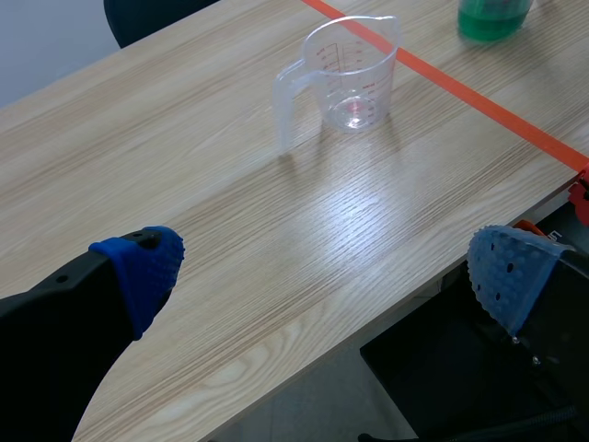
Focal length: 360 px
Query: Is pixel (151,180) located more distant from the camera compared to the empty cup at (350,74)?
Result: yes
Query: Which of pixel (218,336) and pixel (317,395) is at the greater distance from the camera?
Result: pixel (317,395)
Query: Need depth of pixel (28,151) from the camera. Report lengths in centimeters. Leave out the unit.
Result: 48.5
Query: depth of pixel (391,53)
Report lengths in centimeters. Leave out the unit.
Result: 31.9
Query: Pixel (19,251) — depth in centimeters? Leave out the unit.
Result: 38.9
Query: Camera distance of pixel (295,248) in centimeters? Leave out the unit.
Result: 33.0
